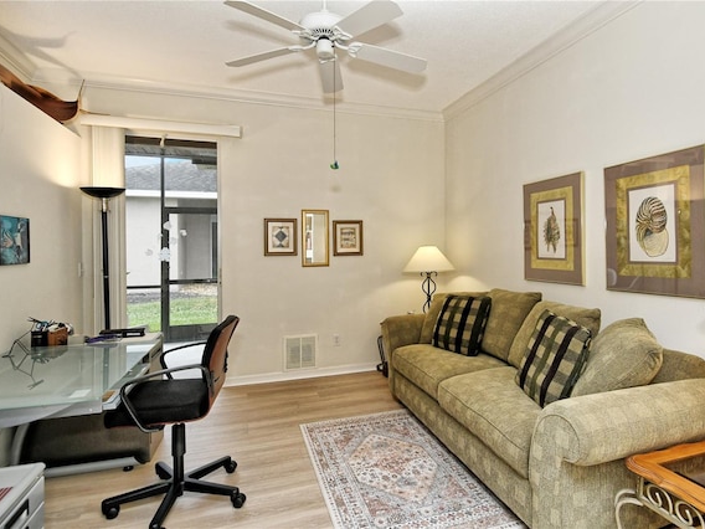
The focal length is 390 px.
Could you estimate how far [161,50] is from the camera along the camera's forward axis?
3112mm

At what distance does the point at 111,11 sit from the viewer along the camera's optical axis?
2600 mm

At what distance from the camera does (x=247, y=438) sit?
284 centimetres

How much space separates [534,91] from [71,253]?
409 centimetres

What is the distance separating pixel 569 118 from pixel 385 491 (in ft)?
9.13

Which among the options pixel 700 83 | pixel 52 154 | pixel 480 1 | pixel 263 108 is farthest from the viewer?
pixel 263 108

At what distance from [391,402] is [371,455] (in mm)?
902

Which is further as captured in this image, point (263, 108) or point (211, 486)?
point (263, 108)

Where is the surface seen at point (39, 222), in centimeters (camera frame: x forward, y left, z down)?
(287, 224, -30)

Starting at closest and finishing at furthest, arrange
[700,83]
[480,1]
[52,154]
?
[700,83]
[480,1]
[52,154]

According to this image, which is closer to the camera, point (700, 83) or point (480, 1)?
point (700, 83)

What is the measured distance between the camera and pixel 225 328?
6.84ft

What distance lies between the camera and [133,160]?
385cm

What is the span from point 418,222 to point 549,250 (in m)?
1.78

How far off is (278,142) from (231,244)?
1.17 meters

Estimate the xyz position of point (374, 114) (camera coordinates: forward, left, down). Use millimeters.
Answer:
(4317, -250, -1679)

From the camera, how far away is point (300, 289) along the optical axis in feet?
13.7

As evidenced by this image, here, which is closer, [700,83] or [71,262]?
[700,83]

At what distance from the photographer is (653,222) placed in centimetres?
216

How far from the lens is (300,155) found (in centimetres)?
413

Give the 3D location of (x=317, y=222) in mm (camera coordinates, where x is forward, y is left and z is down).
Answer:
(4208, 378, -453)

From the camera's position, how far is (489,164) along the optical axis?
12.1 ft

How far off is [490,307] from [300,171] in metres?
2.38
